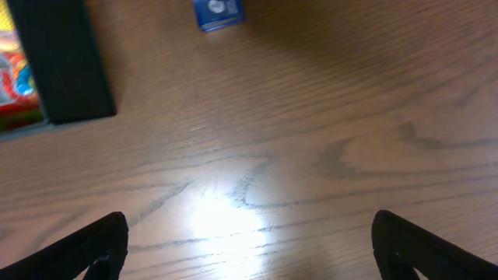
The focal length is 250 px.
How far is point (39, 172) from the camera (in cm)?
24.9
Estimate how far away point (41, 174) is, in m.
0.249
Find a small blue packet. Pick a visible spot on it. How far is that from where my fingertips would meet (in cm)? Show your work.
Where the fingertips would meet: at (246, 231), depth ≈ 9.5 cm
Small blue packet: at (220, 12), depth ≈ 20.1 cm
Forward = object depth − fingertip depth = 20.1 − 9.5 = 10.6 cm
Right of the fingertips ≈ -2.1 cm
Down from the fingertips ≈ -13.6 cm
Total distance = √(forward² + right² + down²) = √(10.6² + (-2.1)² + (-13.6)²) = 17.4 cm
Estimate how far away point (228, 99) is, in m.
0.233
